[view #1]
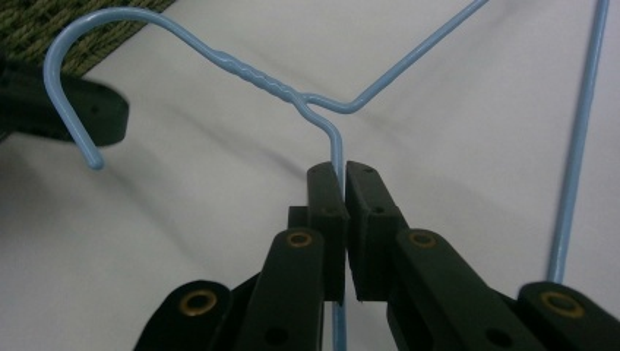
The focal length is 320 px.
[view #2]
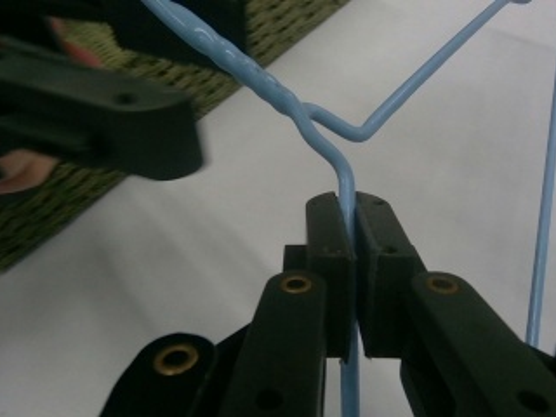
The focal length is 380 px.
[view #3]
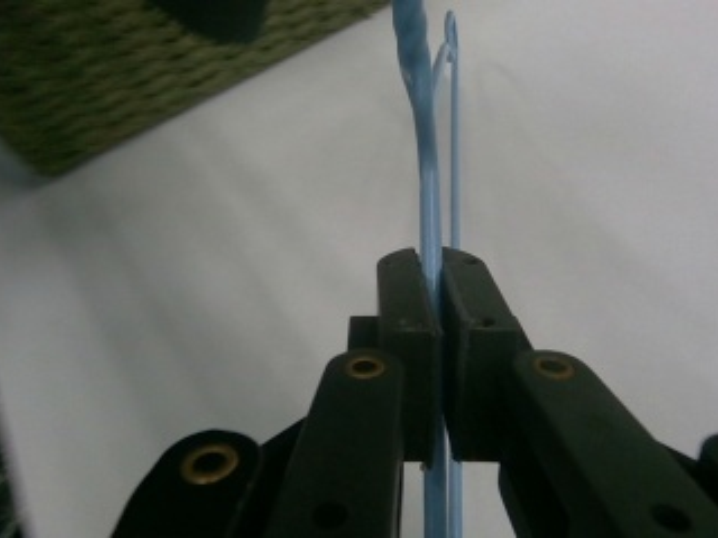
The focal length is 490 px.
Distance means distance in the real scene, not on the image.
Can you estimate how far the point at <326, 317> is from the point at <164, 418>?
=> About 8.9 cm
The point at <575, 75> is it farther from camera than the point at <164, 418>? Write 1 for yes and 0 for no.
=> 1
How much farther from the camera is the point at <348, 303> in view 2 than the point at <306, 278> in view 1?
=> 2.1 cm
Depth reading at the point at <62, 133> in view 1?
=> About 13.8 cm
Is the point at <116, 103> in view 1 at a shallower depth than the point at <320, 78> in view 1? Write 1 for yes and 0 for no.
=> 1
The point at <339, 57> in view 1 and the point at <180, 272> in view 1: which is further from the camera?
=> The point at <339, 57> in view 1
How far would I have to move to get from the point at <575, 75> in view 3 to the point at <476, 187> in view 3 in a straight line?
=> About 10.2 cm
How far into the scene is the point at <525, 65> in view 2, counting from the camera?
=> About 23.3 cm
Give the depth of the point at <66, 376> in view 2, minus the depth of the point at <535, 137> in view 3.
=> -3.6 cm
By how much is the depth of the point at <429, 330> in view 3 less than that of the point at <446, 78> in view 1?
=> 8.5 cm
